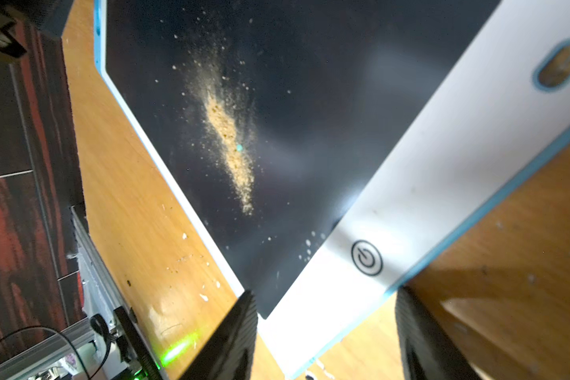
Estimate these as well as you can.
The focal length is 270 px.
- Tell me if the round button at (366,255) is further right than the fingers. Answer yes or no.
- yes
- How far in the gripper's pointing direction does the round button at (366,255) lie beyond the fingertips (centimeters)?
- approx. 1 centimeter
